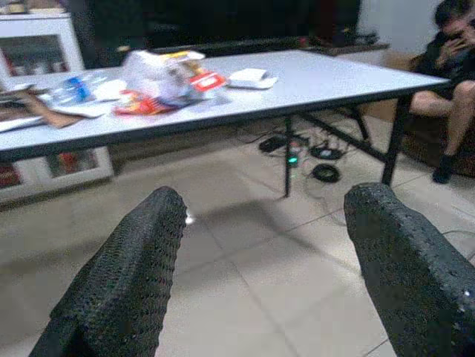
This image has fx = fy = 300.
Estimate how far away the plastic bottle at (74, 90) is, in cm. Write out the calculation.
Real span ≈ 11.6 cm
Endpoints: (52, 97), (106, 81)
Span in pixels = √((106 - 52)² + (97 - 81)²) = 56 px
Depth = focal length × real span / span in pixels = 300 × 11.6 / 56 = 62.1 cm
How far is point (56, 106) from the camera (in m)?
0.624
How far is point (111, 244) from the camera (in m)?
0.069
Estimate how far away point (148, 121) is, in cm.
54.4
